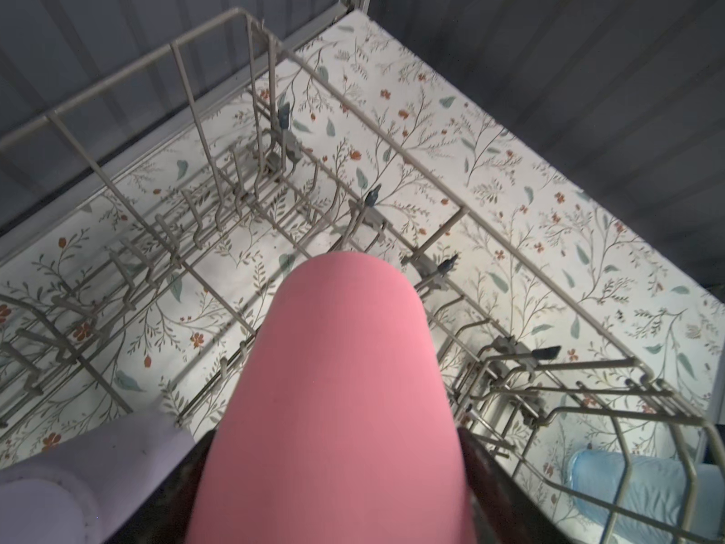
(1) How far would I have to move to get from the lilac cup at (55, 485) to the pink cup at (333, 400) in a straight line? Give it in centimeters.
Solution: about 13.5 cm
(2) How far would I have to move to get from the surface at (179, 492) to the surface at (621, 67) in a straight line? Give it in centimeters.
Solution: about 57.3 cm
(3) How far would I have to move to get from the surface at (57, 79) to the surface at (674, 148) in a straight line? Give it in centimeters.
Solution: about 70.7 cm
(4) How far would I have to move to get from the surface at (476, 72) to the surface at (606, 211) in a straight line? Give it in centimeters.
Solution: about 28.2 cm
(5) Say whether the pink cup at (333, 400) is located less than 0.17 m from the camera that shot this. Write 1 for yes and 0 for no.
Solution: 1
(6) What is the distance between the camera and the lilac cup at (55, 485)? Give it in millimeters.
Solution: about 111 mm
